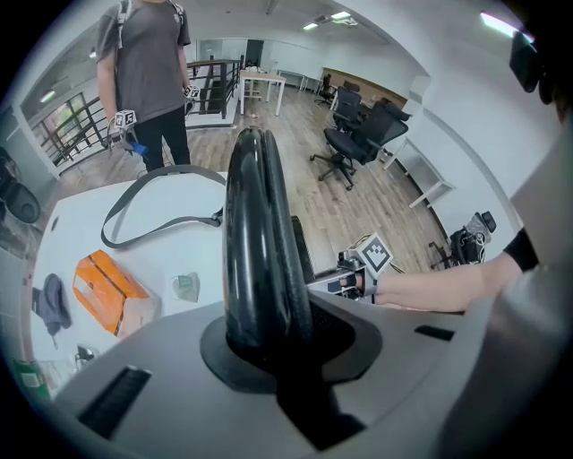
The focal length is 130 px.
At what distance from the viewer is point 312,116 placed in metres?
2.723

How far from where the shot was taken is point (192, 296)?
0.582 feet

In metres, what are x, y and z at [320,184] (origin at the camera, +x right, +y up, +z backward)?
(0.402, 0.488, -1.510)

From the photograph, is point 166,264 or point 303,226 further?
point 303,226

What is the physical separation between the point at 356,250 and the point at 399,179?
3.066m

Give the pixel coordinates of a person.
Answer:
(147, 62)

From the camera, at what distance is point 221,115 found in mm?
1644

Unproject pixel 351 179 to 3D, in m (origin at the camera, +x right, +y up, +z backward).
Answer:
(0.899, 0.643, -1.715)

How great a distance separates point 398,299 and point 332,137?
1.515 meters

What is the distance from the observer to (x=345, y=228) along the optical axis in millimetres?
1287

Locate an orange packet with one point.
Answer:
(113, 291)

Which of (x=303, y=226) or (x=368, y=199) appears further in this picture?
(x=368, y=199)

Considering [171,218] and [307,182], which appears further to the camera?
[307,182]

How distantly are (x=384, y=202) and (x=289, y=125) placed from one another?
204.9cm

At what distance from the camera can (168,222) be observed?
215 millimetres

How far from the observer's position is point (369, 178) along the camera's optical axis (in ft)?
6.077

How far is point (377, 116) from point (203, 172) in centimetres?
200.1

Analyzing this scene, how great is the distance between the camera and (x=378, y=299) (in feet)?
0.743

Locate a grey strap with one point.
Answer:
(140, 186)

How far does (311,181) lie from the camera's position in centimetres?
149.4

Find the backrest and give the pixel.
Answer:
(256, 233)

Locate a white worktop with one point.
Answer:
(135, 250)
